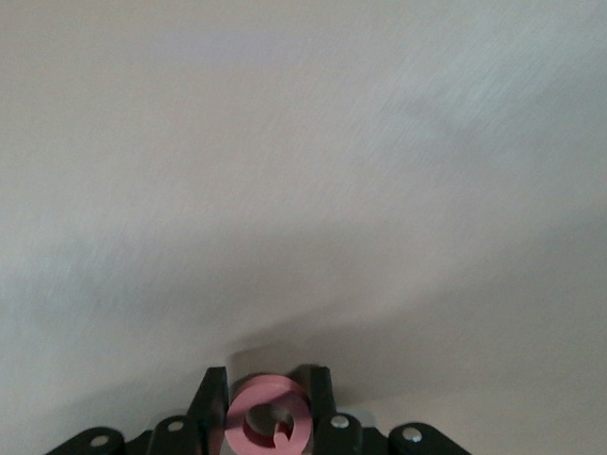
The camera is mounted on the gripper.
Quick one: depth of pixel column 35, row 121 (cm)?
around 15.8 cm
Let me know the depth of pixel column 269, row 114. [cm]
around 15.6 cm
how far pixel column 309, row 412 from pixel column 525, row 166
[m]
around 0.120 m
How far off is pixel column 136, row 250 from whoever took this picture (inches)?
around 6.3 in
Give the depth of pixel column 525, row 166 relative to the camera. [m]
around 0.154 m
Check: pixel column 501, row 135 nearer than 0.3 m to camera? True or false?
true
